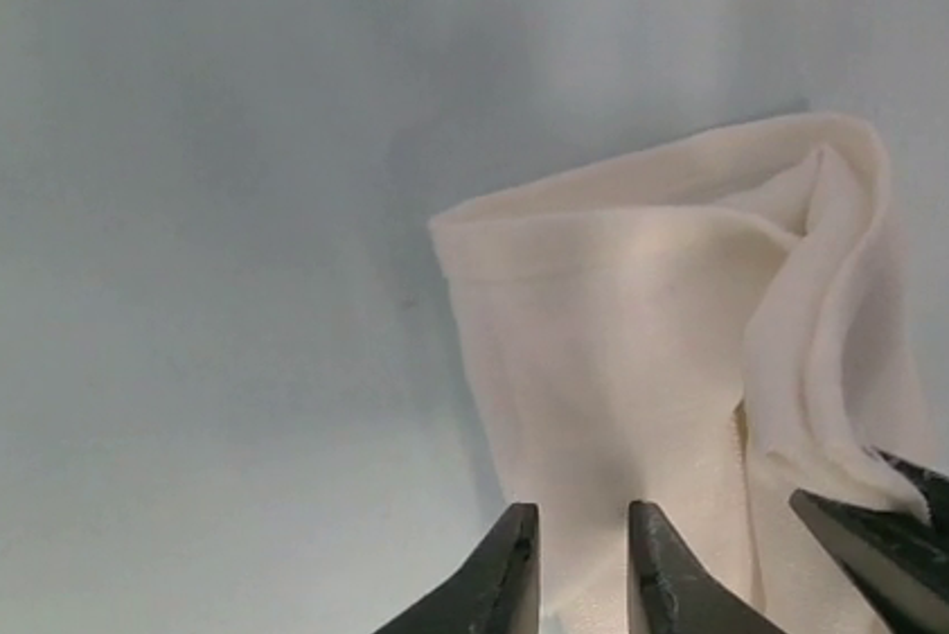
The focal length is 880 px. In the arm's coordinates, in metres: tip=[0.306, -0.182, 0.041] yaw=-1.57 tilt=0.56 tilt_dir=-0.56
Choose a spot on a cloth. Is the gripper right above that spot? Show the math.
Cloth: at (681, 310)
Going straight down, the gripper lands at: (531, 448)
Error right in the image ≈ 0.028 m
Error up in the image ≈ 0.028 m
Image right, in the arm's axes = (cos(yaw), sin(yaw)) = (cos(-1.57), sin(-1.57)) = (0.001, -1.000)
Image up, in the arm's axes = (-sin(yaw), cos(yaw)) = (1.000, 0.001)
Move = error right × image right + error up × image up = 0.028 × (0.001, -1.000) + 0.028 × (1.000, 0.001) = (0.028, -0.028) m
Target = tip + move = (0.306, -0.182) + (0.028, -0.028) = (0.334, -0.210) m
Length of the move = √(0.028² + (-0.028)²) = 0.040 m
Lined up (within 0.02 m)? 0.040 ≥ 0.02, so no
